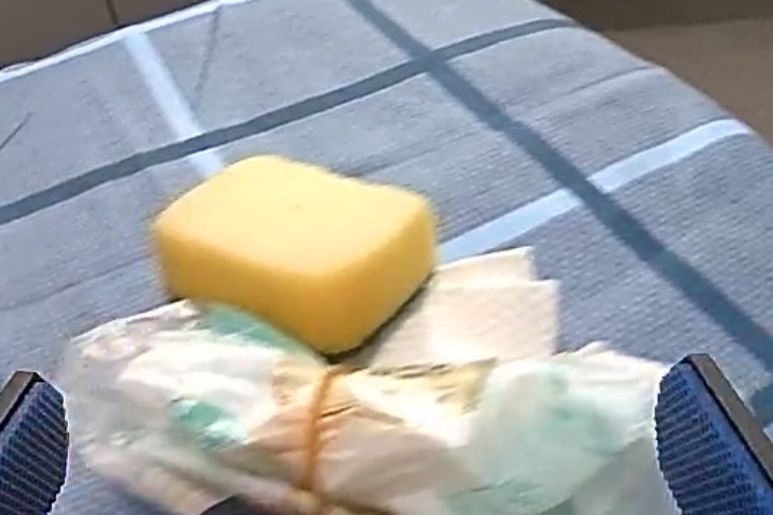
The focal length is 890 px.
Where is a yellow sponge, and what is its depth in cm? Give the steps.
Position in the image: (294, 244)
Endpoints: (156, 218), (419, 285)
Size in pixels = √((419 − 156)² + (285 − 218)²) = 271 px
Physical size ≈ 7.5 cm
Depth = focal length × physical size ÷ size in pixels = 890 × 7.5 ÷ 271 = 24.6 cm
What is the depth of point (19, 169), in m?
0.350
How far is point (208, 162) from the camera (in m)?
0.344
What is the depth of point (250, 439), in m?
0.190
